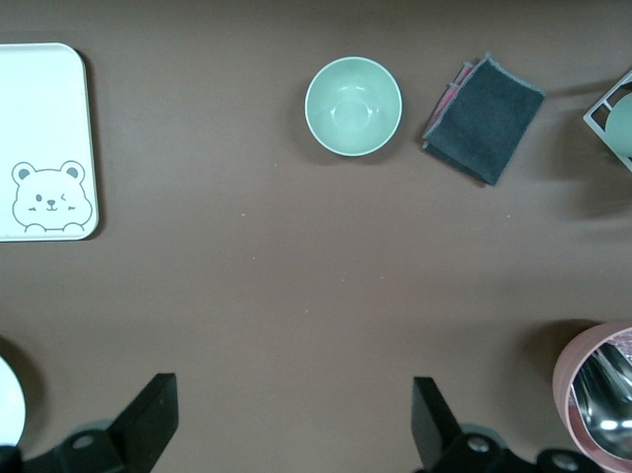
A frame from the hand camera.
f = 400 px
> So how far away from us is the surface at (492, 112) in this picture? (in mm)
Estimated at 527 millimetres.
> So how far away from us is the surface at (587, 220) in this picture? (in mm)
Estimated at 550 millimetres.
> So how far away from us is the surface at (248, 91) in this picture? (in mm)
Estimated at 553 millimetres.
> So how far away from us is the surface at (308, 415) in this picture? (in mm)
Estimated at 597 millimetres.
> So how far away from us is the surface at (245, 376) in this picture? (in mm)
Estimated at 595 millimetres.
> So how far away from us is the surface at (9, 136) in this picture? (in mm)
Estimated at 570 millimetres.
